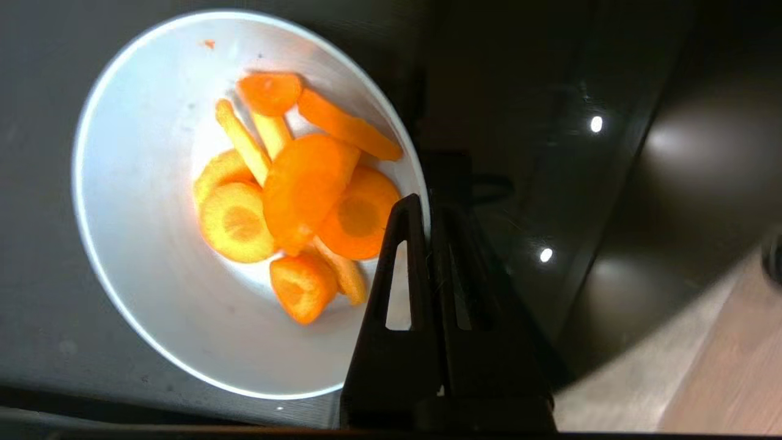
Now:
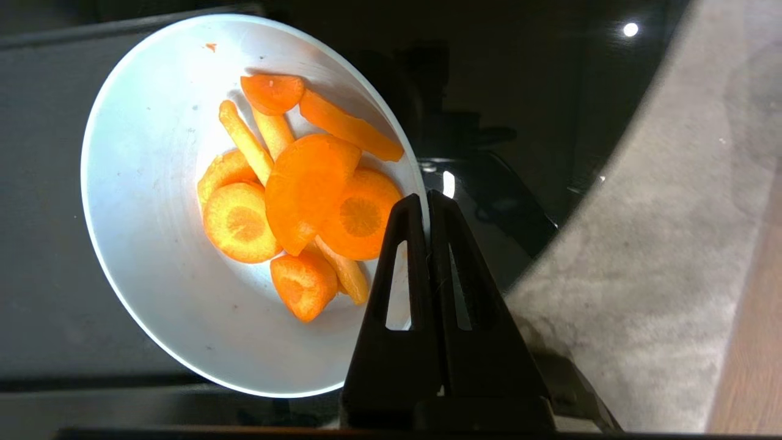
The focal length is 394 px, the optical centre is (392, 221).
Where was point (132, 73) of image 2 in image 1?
moved
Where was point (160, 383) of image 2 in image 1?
[51, 410]
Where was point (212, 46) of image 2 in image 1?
moved
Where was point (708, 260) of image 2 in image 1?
[655, 359]
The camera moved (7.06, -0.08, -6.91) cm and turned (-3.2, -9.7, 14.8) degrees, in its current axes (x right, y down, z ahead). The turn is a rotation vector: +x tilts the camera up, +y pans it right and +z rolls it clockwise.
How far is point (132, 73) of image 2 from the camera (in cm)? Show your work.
Match in image 1: it moved, so can't triangulate
Depth: about 13.4 cm
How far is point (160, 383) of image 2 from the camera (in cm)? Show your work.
Match in image 1: (51, 410)
Lens distortion: small
Corrected for the turn = (51, 410) rotated by (3.2, 9.7, -14.8) degrees = (207, 427)
Parallax in x = 207 - 160 = 47 px
Pixels from centre = 207 - 392 = -185 px
Depth = (focal length * move right - pixels from centre * move ahead) / parallax = (394 * 7.06 - (-185) * (-6.91)) / 47 = (2781.64 - 1278.35) / 47 = 1503.29 / 47 = 32.0 cm
